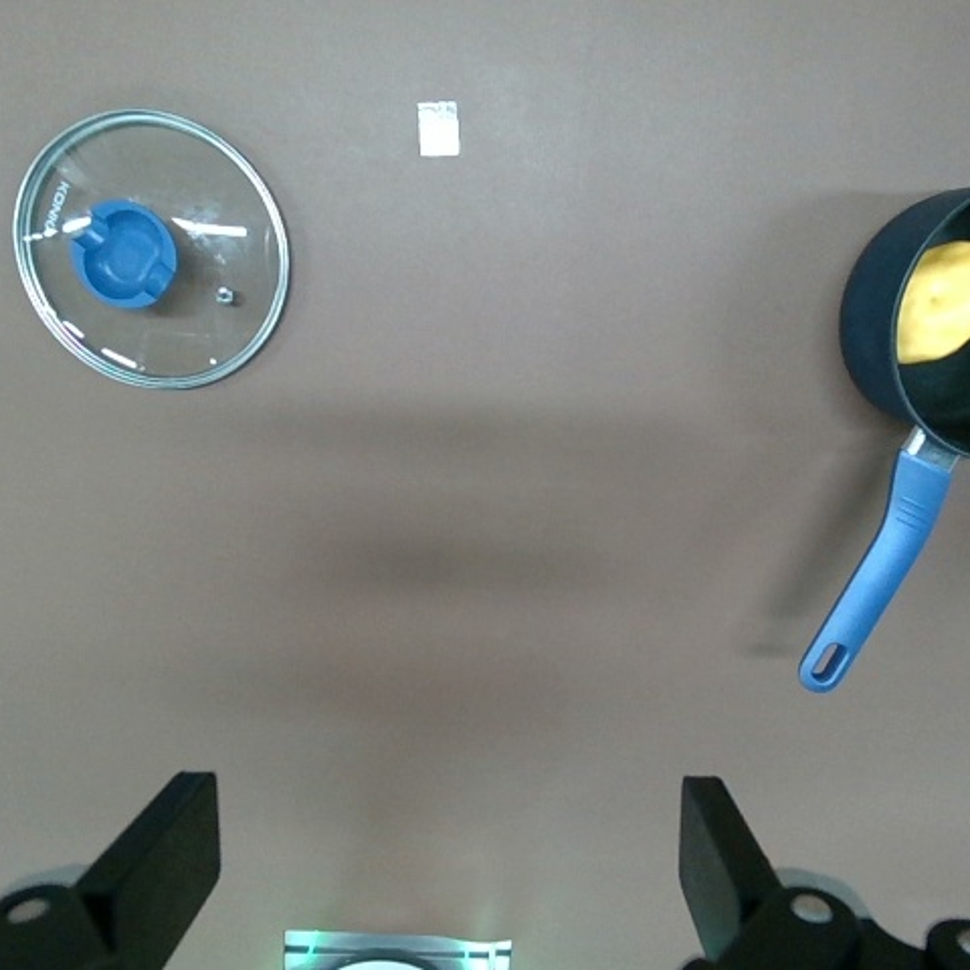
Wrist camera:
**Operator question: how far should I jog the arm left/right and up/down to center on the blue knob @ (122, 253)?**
21.6 cm to the left; 17.8 cm up

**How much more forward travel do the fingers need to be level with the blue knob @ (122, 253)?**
31.3 cm

